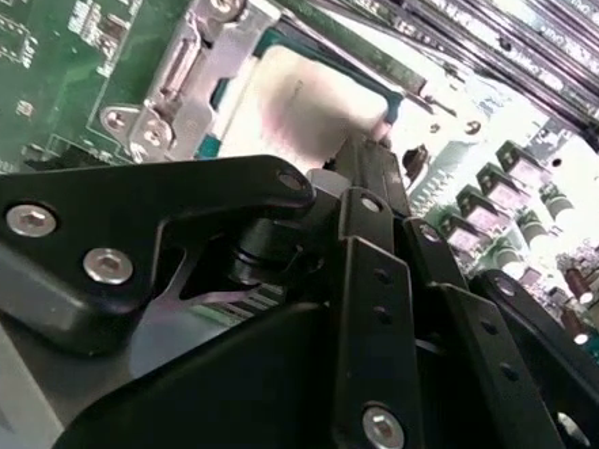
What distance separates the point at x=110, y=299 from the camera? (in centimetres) around 7.1 cm
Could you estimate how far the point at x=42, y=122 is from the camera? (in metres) around 0.167 m
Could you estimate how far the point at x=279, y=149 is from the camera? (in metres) around 0.167 m
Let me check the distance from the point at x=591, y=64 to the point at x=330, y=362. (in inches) around 4.9 in
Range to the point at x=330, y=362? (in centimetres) around 7.5 cm
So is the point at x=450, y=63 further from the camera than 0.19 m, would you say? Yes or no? no
